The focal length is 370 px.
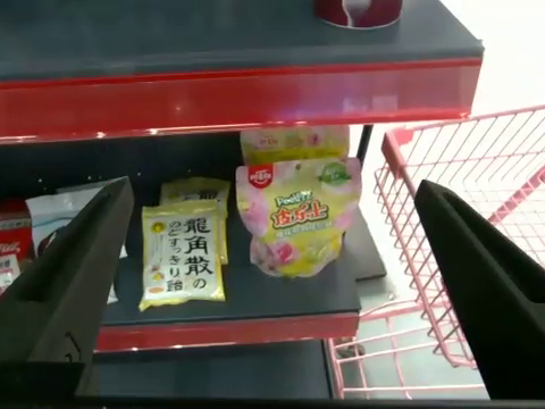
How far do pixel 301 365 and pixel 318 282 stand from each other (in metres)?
0.39

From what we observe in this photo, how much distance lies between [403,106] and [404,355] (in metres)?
0.87

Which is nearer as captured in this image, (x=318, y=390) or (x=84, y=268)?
(x=84, y=268)

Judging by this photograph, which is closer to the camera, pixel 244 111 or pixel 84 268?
pixel 84 268

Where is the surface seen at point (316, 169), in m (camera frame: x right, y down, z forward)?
(0.057, -0.046, 0.513)

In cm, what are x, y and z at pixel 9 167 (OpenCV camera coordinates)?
(-48.2, -6.8, 65.5)

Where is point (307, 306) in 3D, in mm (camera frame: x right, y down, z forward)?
(51, 153, 570)

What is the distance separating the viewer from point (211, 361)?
0.88m

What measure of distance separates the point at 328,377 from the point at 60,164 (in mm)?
730

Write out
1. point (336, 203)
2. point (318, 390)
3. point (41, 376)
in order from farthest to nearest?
point (318, 390)
point (336, 203)
point (41, 376)

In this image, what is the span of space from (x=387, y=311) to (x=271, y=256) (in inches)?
22.35

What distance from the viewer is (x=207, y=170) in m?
0.71

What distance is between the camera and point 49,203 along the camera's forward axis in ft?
2.02

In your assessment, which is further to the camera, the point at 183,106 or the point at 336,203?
the point at 336,203

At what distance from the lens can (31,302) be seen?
2.82 inches

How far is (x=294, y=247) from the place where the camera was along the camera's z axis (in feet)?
1.82

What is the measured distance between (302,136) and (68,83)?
0.38 metres

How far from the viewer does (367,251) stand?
3.903 ft

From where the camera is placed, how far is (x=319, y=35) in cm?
26.3

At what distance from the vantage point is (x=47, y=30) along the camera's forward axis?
277mm

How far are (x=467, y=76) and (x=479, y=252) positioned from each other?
0.20 metres

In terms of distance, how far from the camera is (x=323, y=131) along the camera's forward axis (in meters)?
0.58

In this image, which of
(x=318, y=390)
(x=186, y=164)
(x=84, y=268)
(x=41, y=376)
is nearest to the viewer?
(x=41, y=376)
